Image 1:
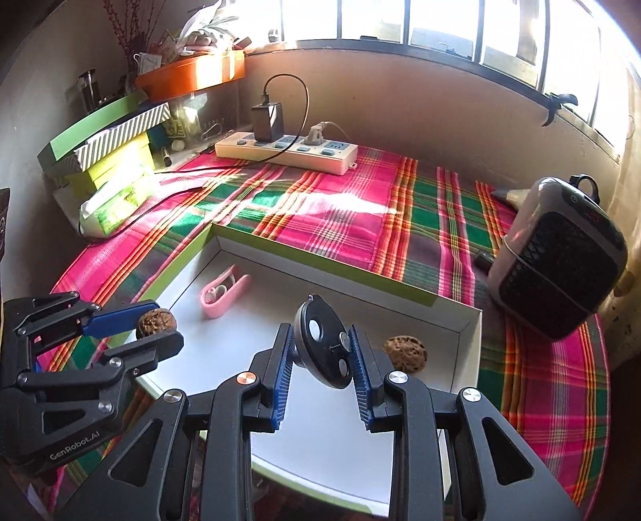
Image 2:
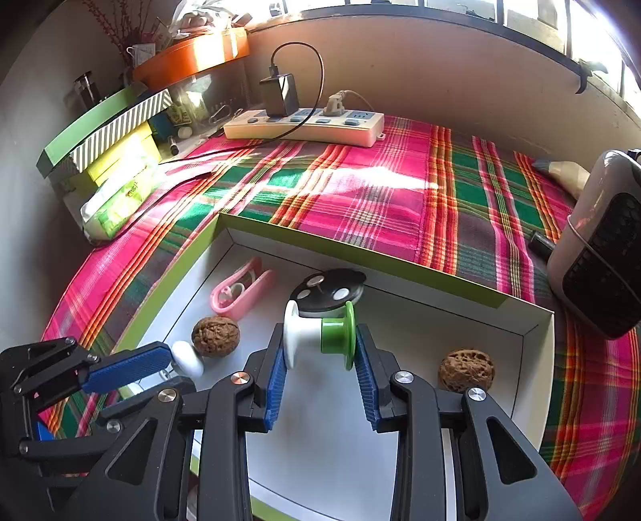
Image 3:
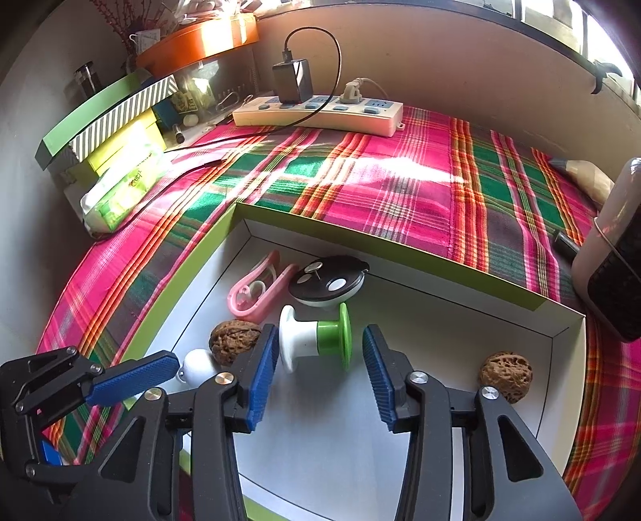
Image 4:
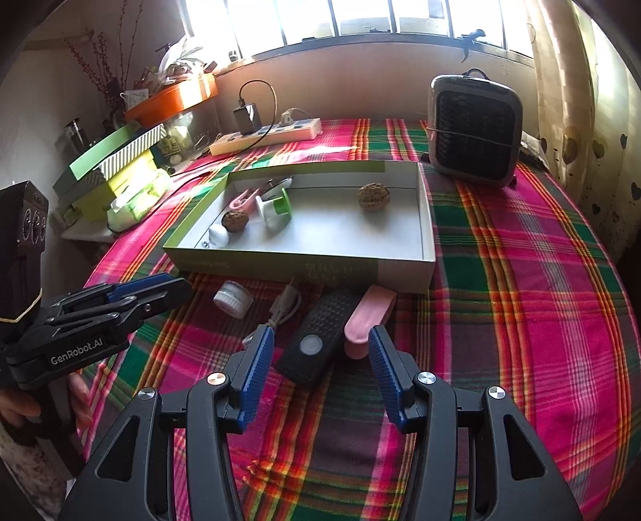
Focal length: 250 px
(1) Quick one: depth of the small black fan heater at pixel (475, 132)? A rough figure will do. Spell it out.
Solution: twenty centimetres
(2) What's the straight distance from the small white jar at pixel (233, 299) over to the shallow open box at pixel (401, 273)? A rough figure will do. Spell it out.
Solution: twelve centimetres
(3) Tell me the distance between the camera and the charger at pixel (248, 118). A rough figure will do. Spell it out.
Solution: forty-three centimetres
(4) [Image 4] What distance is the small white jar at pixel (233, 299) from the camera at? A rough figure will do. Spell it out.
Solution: seventeen centimetres
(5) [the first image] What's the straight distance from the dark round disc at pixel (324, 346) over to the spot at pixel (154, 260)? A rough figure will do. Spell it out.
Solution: twenty-three centimetres
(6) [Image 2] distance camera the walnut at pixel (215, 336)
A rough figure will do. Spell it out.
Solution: thirteen centimetres
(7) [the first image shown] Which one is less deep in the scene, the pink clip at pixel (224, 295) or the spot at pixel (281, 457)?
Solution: the spot at pixel (281, 457)
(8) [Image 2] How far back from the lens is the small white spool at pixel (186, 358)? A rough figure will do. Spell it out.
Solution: twelve centimetres
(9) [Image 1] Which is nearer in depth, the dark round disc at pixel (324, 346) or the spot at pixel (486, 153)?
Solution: the dark round disc at pixel (324, 346)
